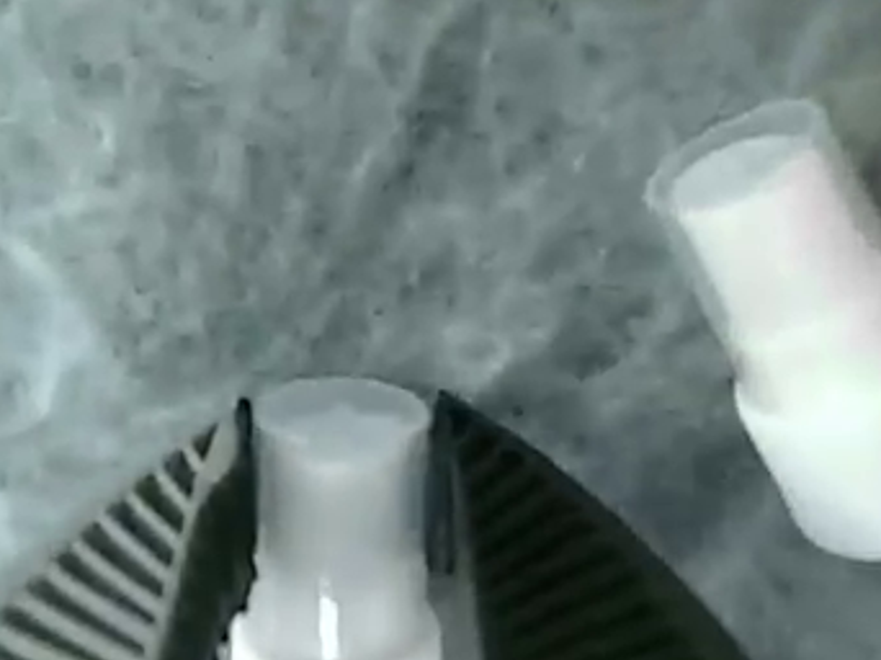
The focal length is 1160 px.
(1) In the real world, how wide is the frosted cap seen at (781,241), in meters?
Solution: about 0.018 meters
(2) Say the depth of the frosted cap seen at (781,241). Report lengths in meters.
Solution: about 0.106 meters
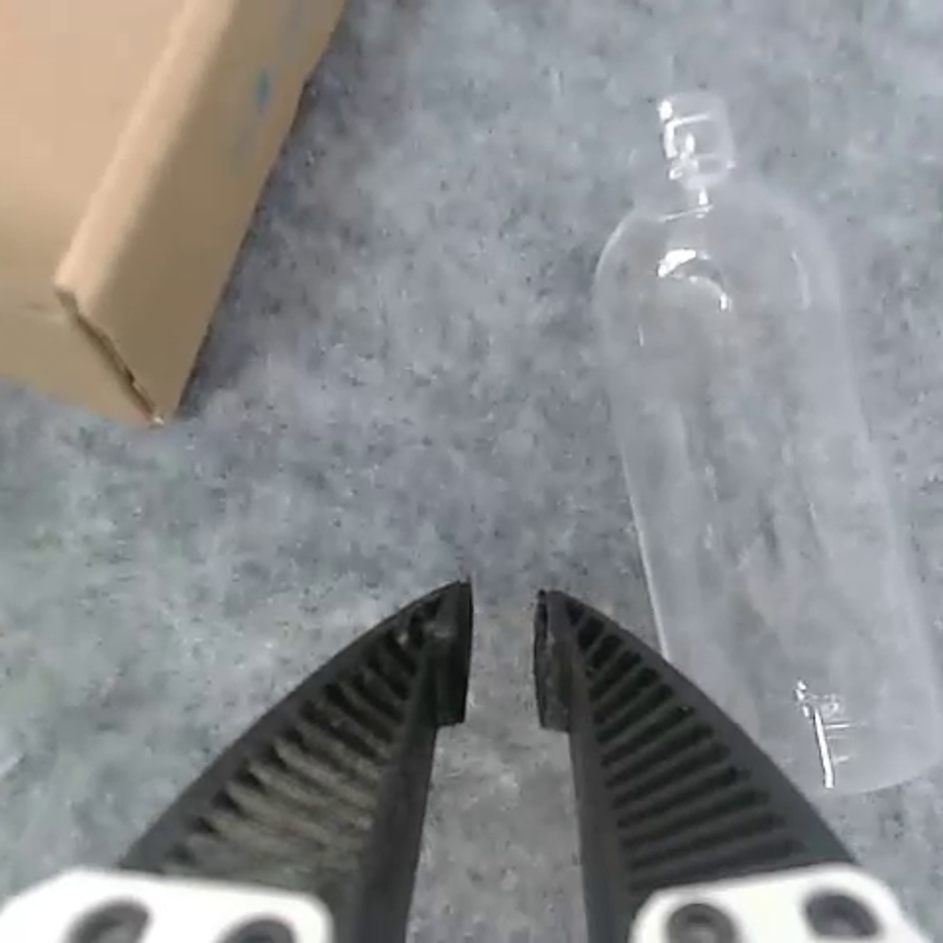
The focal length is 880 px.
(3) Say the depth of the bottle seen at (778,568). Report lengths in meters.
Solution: about 0.170 meters
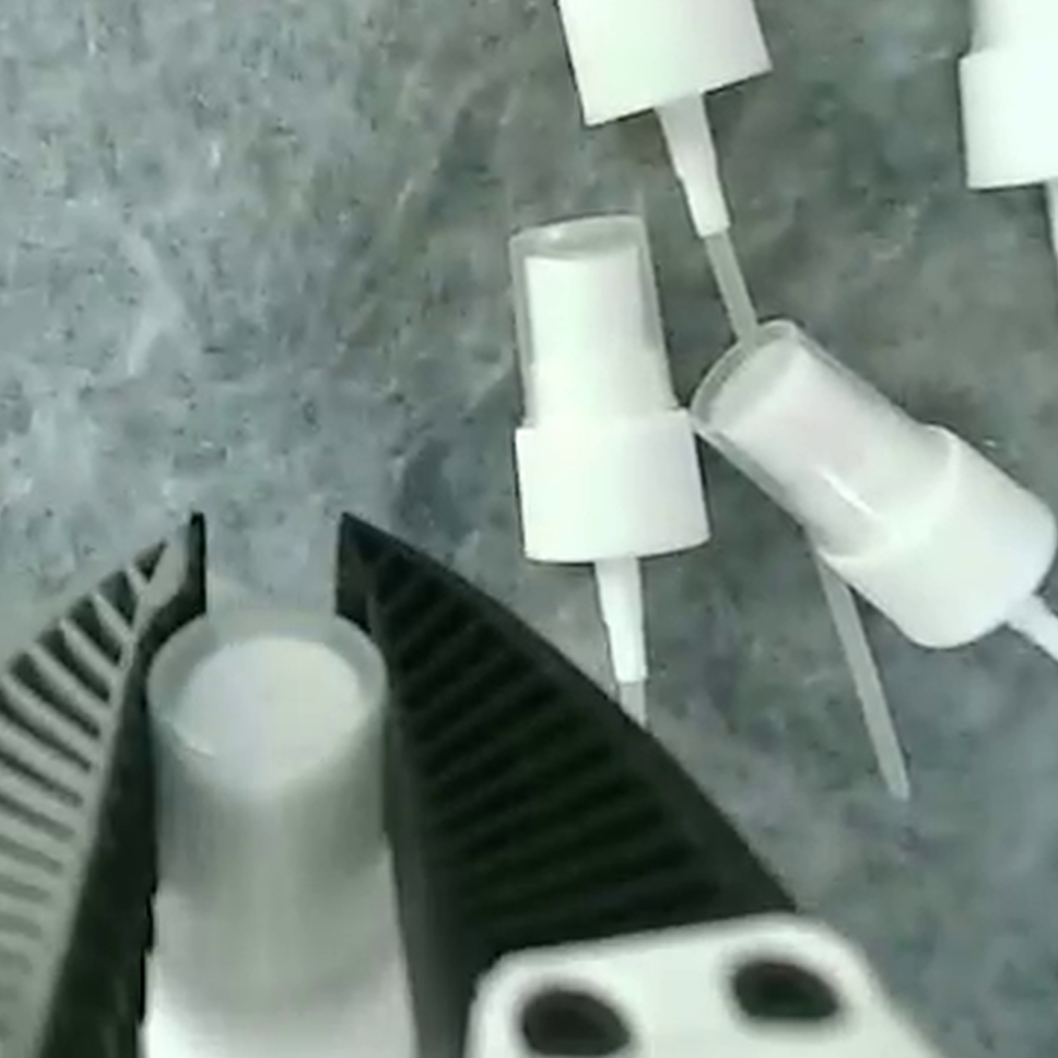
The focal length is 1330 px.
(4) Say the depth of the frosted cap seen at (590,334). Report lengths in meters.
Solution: about 0.158 meters
